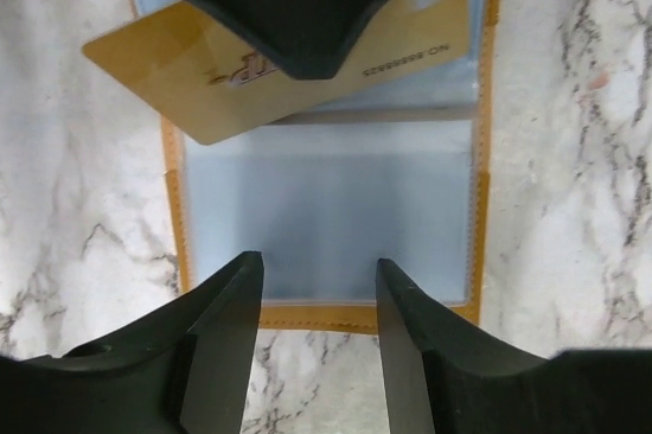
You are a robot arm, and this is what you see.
> What's the forward offset of the yellowish-gold card @ x=174, y=56 from the fingertips along the tool axis? (in cm) Leave out the unit.
2.4
> Tell me the sideways distance I'd have to cover to line up with the yellowish-gold card @ x=174, y=56. (in cm) Leave out the unit. Positive means right.
-3.4
